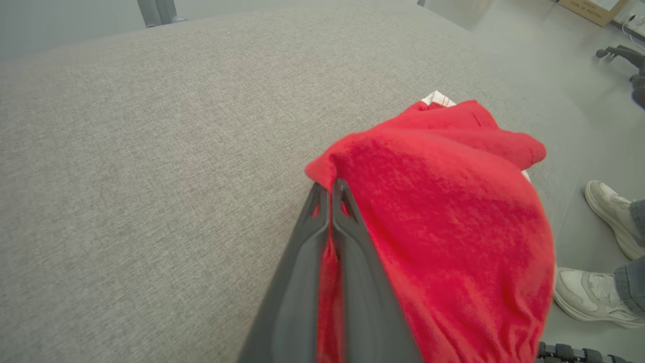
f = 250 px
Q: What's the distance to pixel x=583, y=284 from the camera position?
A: roughly 51.4 centimetres
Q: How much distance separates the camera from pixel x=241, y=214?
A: roughly 15.6 centimetres
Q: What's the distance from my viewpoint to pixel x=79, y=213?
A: roughly 13.4 centimetres
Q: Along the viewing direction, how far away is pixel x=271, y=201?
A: roughly 16.5 centimetres
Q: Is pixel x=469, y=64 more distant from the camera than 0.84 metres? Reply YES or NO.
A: NO
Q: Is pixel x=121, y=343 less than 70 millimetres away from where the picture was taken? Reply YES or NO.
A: NO
